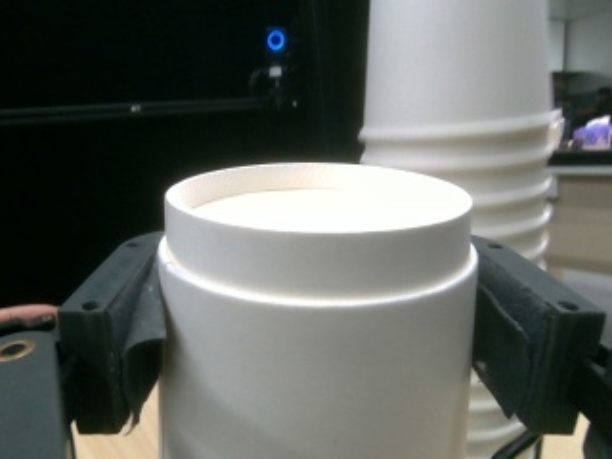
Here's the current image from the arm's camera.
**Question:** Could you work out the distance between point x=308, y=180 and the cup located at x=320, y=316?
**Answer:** 0.044 m

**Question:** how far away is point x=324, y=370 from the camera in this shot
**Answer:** 0.064 m

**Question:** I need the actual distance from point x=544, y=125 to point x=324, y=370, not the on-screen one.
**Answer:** 0.168 m

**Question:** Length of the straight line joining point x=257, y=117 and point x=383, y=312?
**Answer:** 1.489 m

